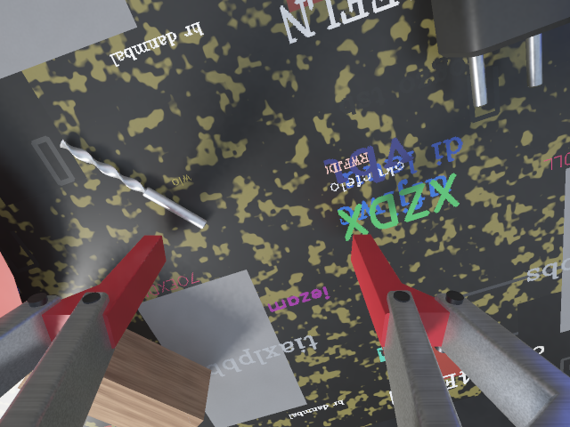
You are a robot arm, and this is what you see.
the spot at pixel (348, 243) to the block at pixel (150, 387) straight line (meters) = 0.11
the plug at pixel (495, 31) camera range (meters) = 0.10
nearer to lens (the block at pixel (150, 387) / the spot at pixel (215, 66)) = spot at pixel (215, 66)
greater camera distance (the spot at pixel (487, 125), the spot at pixel (333, 275)) = spot at pixel (333, 275)
the spot at pixel (361, 54) depth (from camera) (meters) = 0.12
the plug at pixel (495, 31) ↔ the spot at pixel (333, 275) distance (meters) = 0.11
the spot at pixel (86, 169) depth value (meters) = 0.13
estimated 3D distance, the spot at pixel (215, 66) to the spot at pixel (487, 125) (meters) = 0.11
